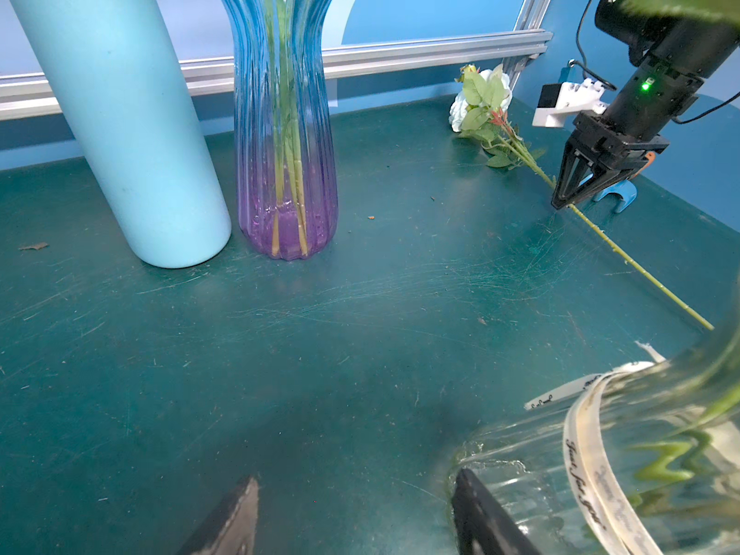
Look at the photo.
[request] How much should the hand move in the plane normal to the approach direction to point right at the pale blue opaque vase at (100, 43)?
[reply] left: 14.3 cm, up: 12.8 cm
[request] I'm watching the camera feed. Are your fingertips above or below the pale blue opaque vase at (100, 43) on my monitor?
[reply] below
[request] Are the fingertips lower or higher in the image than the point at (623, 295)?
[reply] lower
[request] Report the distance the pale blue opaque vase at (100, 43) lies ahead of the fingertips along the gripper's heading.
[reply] about 15.4 cm
